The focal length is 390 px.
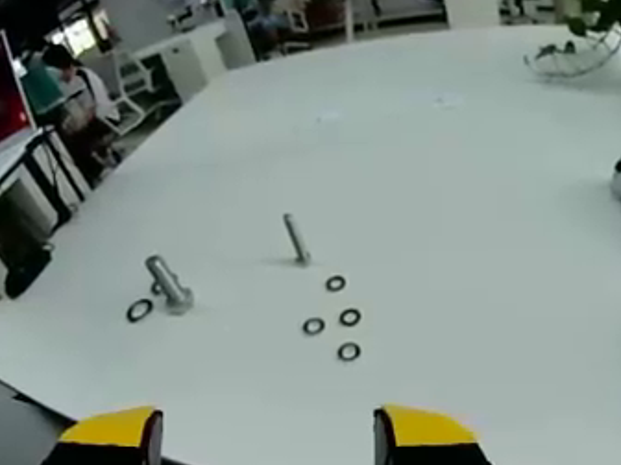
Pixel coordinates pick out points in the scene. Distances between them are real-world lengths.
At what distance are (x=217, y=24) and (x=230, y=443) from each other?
14.760ft

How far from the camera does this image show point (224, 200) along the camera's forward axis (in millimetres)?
559

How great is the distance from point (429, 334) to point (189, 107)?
0.966m

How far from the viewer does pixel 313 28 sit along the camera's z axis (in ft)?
16.515

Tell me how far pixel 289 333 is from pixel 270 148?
0.394 metres

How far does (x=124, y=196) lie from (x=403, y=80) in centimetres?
60.6

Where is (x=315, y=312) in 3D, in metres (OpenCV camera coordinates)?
(0.005, 0.073, 0.351)

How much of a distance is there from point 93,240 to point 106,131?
2.750m

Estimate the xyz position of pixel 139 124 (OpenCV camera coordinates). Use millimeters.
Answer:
(-1795, -1178, 3787)

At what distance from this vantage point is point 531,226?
14.15 inches

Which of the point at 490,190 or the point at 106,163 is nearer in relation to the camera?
the point at 490,190

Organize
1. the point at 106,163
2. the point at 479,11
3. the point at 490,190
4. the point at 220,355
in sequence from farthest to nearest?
the point at 106,163, the point at 479,11, the point at 490,190, the point at 220,355

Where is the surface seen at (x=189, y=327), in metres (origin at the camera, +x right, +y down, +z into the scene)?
(-0.121, 0.097, 0.375)

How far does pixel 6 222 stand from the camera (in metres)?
1.850

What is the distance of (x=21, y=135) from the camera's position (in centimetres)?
65.2

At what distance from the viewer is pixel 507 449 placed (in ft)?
0.687

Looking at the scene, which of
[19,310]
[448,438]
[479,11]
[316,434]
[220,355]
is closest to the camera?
[448,438]

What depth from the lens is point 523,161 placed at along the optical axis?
1.456ft

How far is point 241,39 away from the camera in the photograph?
4.073 meters

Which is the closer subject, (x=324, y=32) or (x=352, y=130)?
(x=352, y=130)

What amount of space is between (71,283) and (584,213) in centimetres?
68.0

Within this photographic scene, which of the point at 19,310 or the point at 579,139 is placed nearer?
the point at 579,139

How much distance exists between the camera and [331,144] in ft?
1.980
